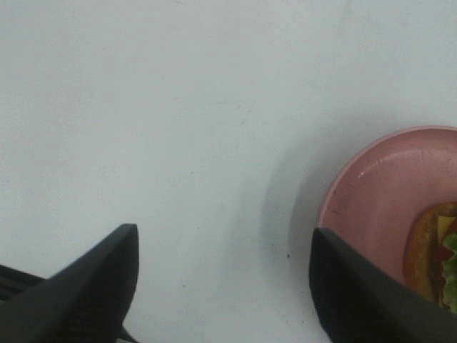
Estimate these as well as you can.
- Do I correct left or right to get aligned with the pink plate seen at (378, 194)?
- The pink plate seen at (378, 194)? right.
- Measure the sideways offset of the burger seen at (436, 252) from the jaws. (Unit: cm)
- 14.3 centimeters right, more or less.
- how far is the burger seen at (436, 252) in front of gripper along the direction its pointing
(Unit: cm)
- Close to 10.1 centimeters.
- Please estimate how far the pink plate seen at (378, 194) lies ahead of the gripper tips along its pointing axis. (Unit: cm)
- About 16.0 centimeters.
